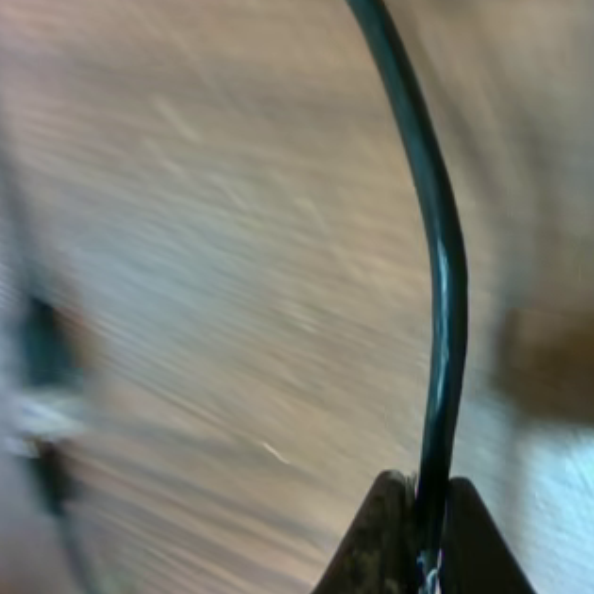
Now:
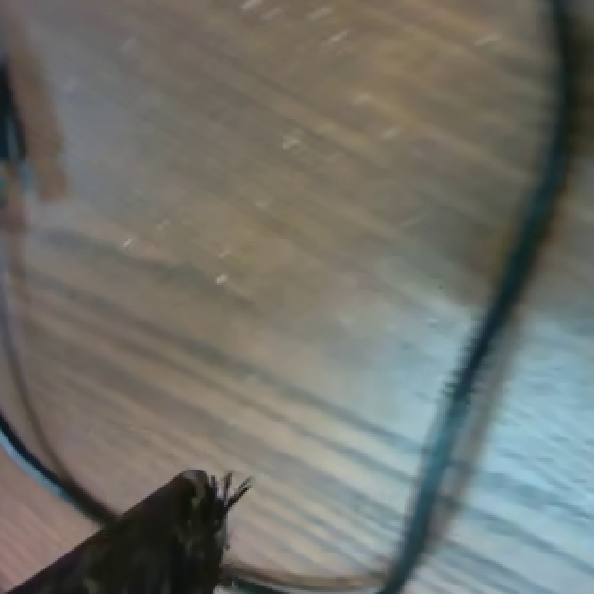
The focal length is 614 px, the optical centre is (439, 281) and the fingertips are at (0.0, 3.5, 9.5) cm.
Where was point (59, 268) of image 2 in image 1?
[138, 456]
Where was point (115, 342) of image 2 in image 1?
[201, 517]
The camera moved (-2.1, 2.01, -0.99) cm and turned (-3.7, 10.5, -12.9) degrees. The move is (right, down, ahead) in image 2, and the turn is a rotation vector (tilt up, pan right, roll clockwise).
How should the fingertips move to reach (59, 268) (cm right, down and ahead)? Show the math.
Same point in image 1: (138, 456)
Lens distortion: small
Without the rotation = (138, 456) rotated by (3.7, -10.5, 12.9) degrees = (-43, 340)
Shift in x = -43 - 59 = -102 px
Pixels from centre = -43 - 439 = -482 px
Depth = (focal length · move right - pixels from centre · move ahead) / shift = (614 · (-2.1) - (-482) · (-0.99)) / (-102) = (-1289.4 - 477.18) / (-102) = -1766.58 / (-102) = 17.3 cm
Right of the camera = (x - centre x) · depth / focal length = (59 - 439) · 17.3 / 614 = -10.7 cm
Down from the camera = (y - centre y) · depth / focal length = (268 - 281) · 17.3 / 614 = -0.4 cm
From the fingertips = (right, down, depth) - fingertips = (-10.7, -0.4, 17.3) - (0.0, 3.5, 9.5) = (-10.7, -3.9, 7.8) cm
Would the fingertips close on that exact spot? no
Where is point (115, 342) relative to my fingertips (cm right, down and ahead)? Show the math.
Same point in image 1: (201, 517)
Lens distortion: small
Without the rotation = (201, 517) rotated by (3.7, -10.5, 12.9) degrees = (19, 418)
Shift in x = 19 - 115 = -96 px
Pixels from centre = 19 - 439 = -420 px
Depth = (focal length · move right - pixels from centre · move ahead) / shift = (614 · (-2.1) - (-420) · (-0.99)) / (-96) = (-1289.4 - 415.8) / (-96) = -1705.2 / (-96) = 17.8 cm
Right of the camera = (x - centre x) · depth / focal length = (115 - 439) · 17.8 / 614 = -9.4 cm
Down from the camera = (y - centre y) · depth / focal length = (342 - 281) · 17.8 / 614 = 1.8 cm
From the fingertips = (right, down, depth) - fingertips = (-9.4, 1.8, 17.8) - (0.0, 3.5, 9.5) = (-9.4, -1.7, 8.3) cm
Would the fingertips close on that exact spot? no
